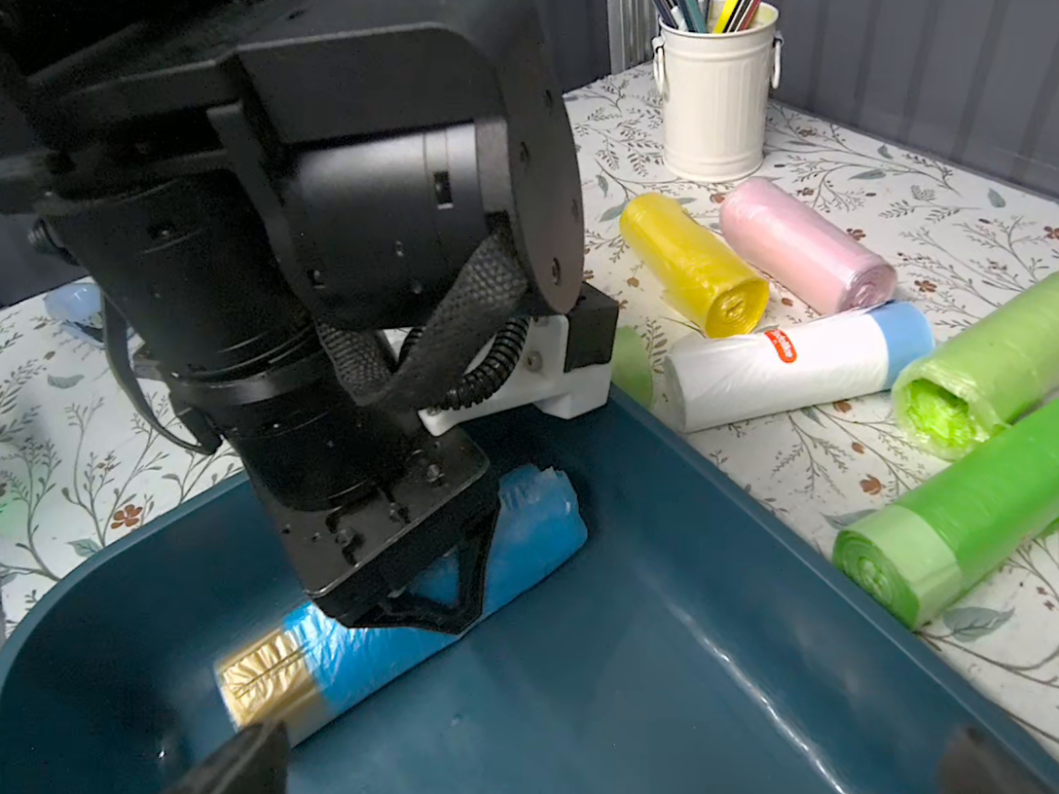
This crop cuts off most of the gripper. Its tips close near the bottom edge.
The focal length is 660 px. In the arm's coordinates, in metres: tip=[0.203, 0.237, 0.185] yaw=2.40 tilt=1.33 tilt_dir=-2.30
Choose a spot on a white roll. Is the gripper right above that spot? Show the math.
White roll: at (774, 371)
Where the gripper would land: below the picture
Gap right in the picture ≈ 0.075 m
Gap up in the picture ≈ 0.238 m
Picture right, in the arm's axes = (cos(yaw), sin(yaw)) = (cos(2.40), sin(2.40)) = (-0.737, 0.675)
Picture up, in the arm's axes = (-sin(yaw), cos(yaw)) = (-0.675, -0.737)
Move = gap right · picture right + gap up · picture up = 0.075 · (-0.737, 0.675) + 0.238 · (-0.675, -0.737) = (-0.216, -0.125) m
Target = tip + move = (0.203, 0.237) + (-0.216, -0.125) = (-0.013, 0.112) m
Distance to move = √((-0.216)² + (-0.125)²) = 0.250 m
Lined up (within 0.02 m)? 0.250 ≥ 0.02, so no
